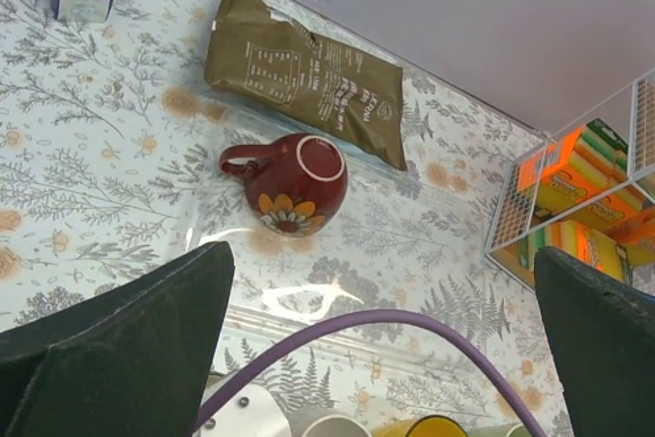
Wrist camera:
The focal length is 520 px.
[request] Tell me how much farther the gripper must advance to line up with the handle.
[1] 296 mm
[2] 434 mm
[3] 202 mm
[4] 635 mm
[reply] [1]
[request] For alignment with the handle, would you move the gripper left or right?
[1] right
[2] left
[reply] [2]
